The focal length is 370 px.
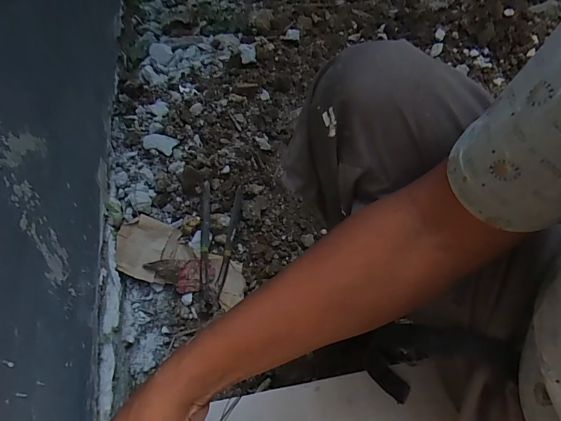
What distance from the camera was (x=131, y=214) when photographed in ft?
2.177

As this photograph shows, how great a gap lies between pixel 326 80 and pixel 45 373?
0.367 metres

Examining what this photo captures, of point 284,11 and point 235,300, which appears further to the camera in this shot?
point 284,11

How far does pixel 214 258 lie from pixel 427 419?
0.392m

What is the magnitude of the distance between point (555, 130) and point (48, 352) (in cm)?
43.6

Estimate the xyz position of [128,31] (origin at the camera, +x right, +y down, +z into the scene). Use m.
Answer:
(-0.404, -0.477, 0.997)

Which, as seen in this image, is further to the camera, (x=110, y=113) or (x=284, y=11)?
(x=284, y=11)

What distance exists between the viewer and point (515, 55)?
2.858 ft

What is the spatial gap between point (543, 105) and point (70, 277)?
1.530ft

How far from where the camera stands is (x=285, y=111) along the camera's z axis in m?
0.778

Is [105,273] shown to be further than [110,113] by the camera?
No

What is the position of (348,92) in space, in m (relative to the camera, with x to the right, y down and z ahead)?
(0.055, -0.095, 0.302)

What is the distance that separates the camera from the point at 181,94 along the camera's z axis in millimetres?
781

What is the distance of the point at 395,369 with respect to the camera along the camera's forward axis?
46.6cm

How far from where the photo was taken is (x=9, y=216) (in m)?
0.328

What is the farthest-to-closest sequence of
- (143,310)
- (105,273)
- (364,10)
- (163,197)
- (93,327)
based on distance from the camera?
1. (364,10)
2. (163,197)
3. (143,310)
4. (105,273)
5. (93,327)

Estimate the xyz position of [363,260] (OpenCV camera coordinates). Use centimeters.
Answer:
(6.2, 3.7, 27.8)

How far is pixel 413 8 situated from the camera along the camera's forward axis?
1243 millimetres

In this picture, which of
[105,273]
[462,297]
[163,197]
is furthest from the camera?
[163,197]

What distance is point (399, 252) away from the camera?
0.904 feet

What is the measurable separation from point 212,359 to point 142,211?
0.441m

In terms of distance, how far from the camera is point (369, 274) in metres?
0.278

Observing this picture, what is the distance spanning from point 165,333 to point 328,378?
0.994ft
